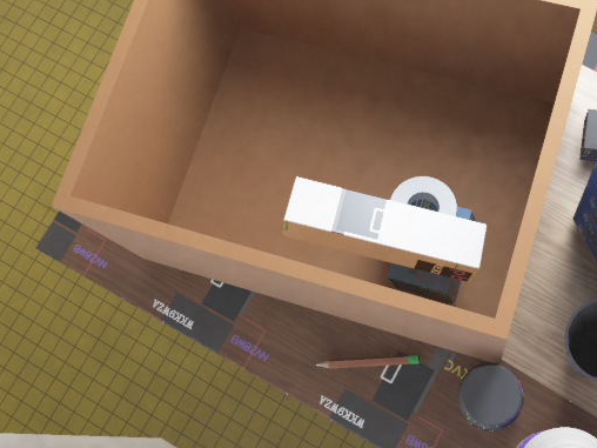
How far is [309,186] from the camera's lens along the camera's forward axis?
31.99 inches

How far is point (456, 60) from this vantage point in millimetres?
912

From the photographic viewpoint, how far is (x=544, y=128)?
929 mm

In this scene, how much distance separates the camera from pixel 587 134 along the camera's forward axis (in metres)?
0.883

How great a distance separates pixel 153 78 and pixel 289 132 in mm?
184

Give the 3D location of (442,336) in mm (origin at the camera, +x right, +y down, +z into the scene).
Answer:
(131, 103, 798)

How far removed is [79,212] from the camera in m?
0.769

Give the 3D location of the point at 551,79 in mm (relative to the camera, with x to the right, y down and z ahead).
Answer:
(258, -147, 877)

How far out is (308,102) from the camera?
3.245ft

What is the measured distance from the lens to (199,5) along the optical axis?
90.9 cm

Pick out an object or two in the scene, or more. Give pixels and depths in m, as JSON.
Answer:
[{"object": "pencil", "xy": [370, 361], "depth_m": 0.900}, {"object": "jar", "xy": [490, 396], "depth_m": 0.776}]

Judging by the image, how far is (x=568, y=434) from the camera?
2.188 feet

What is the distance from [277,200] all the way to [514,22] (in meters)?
0.323

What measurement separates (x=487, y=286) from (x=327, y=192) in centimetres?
21.2
